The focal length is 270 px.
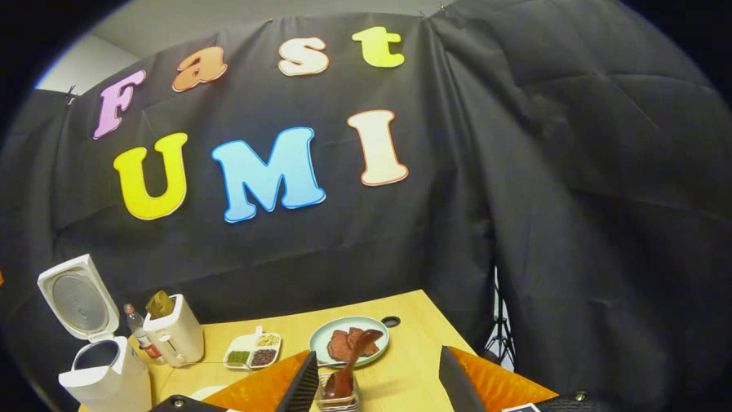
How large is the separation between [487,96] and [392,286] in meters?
0.85

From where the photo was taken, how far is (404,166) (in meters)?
0.88

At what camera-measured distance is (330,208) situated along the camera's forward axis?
84.9 cm

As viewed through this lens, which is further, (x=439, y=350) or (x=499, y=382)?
(x=439, y=350)

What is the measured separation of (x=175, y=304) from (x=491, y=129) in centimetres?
116.8

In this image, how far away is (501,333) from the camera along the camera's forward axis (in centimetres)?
80.2

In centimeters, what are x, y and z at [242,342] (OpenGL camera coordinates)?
(-34.2, -40.2, -56.2)

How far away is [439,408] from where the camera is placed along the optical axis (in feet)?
0.99

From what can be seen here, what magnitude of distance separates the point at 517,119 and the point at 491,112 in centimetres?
10.5

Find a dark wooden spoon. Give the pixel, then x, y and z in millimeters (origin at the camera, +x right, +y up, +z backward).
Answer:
[349,368], at (-28, -285, -336)

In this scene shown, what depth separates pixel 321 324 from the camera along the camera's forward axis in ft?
2.12

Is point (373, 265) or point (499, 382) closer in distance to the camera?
point (499, 382)

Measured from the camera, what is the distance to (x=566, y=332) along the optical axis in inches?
20.07

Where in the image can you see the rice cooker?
(103, 382)

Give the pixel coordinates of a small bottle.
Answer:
(140, 333)

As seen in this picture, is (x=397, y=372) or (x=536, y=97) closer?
(x=397, y=372)

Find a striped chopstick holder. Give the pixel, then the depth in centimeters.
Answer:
[339, 404], 29.2 centimeters

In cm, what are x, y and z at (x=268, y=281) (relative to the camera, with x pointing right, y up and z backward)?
(-32.7, -27.7, -79.9)

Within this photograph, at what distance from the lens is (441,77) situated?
2.996ft

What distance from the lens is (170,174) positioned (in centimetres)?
69.4

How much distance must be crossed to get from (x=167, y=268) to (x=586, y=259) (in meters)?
1.31
